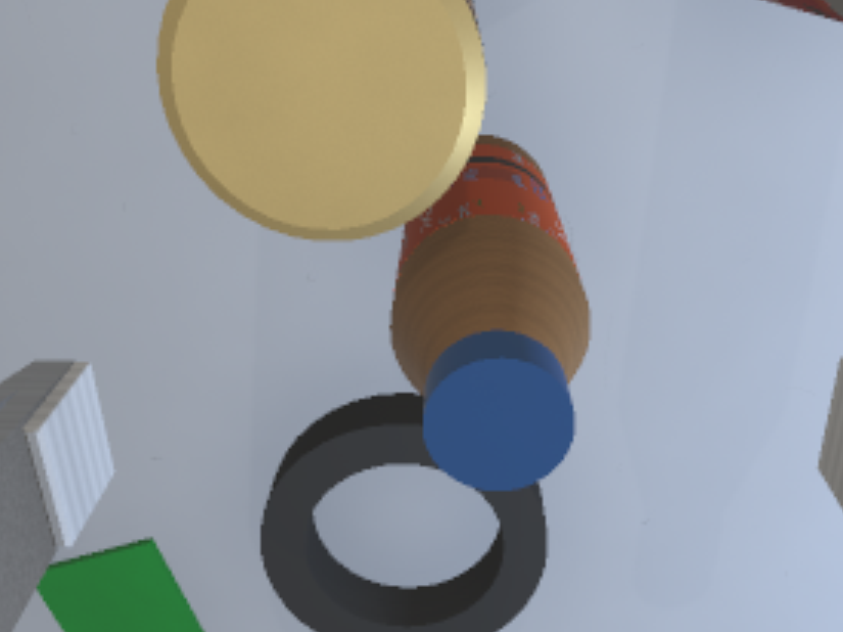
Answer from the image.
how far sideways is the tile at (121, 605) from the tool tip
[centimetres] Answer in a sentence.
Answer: My estimate is 14.4 cm to the left.
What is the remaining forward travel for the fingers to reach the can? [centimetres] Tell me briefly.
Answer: 9.5 cm or so.
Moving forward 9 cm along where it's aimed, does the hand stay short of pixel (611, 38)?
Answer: Yes
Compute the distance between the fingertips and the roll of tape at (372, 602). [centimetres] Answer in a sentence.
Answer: It's 28.7 cm.
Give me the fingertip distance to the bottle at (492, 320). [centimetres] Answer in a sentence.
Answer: I'd put it at 8.6 cm.
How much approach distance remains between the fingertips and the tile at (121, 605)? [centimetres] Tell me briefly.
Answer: About 20.3 cm, forward only.
